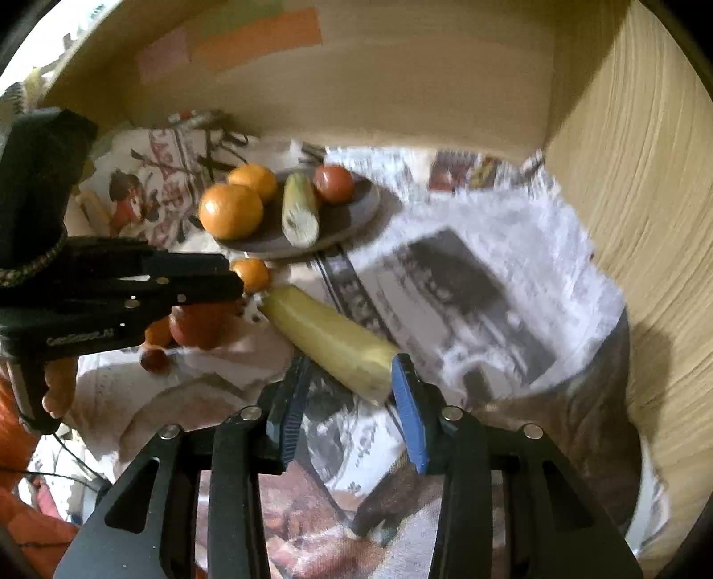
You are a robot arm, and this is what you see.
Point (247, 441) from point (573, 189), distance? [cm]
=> 34 centimeters
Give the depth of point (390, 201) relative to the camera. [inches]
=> 12 inches
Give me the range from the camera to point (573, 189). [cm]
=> 21 centimeters
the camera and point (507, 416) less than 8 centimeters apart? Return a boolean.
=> false
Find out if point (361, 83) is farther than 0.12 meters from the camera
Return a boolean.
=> true
